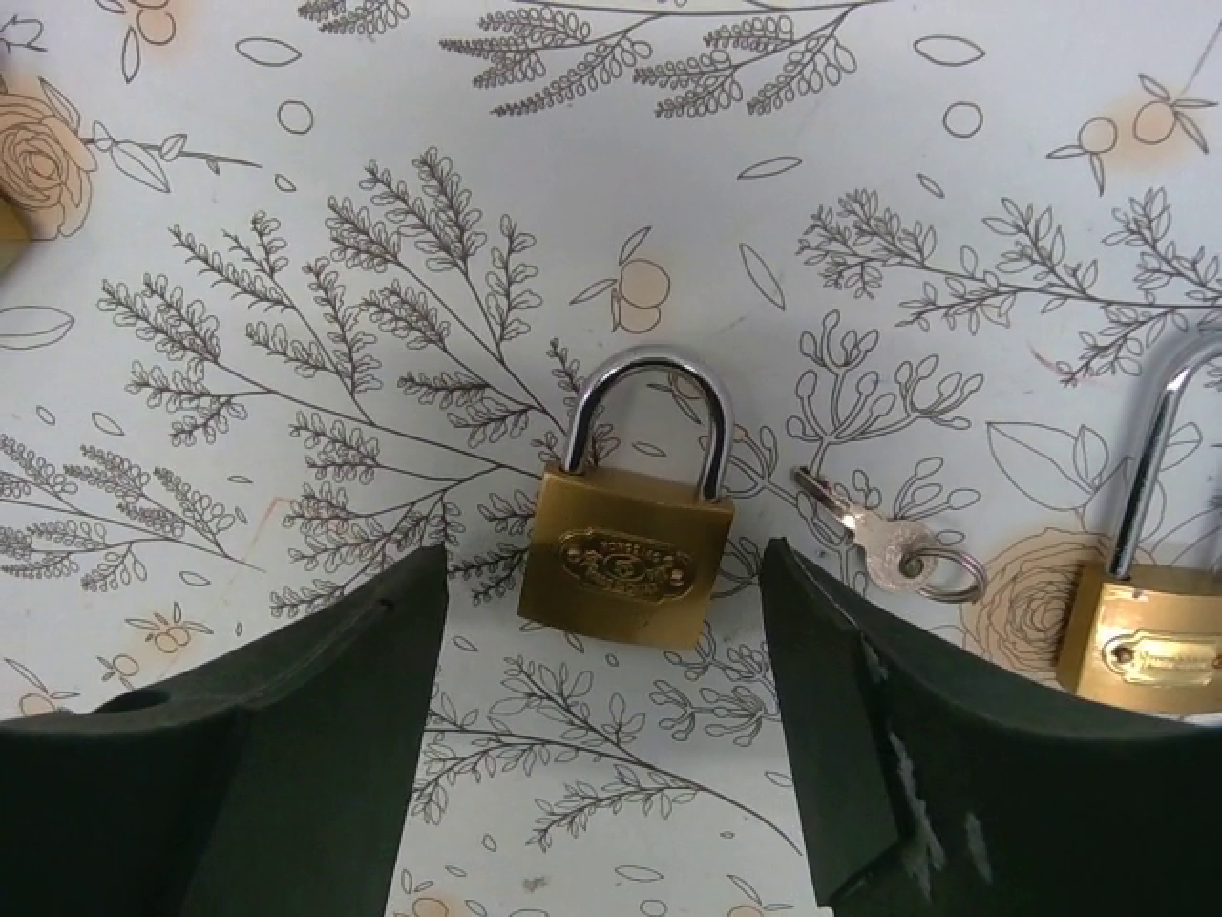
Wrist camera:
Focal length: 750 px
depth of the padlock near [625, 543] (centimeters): 14.1
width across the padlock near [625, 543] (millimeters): 35
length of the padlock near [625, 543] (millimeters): 57
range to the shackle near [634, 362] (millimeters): 141
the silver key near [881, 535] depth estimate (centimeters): 14.8
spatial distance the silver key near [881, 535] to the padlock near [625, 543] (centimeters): 5.1
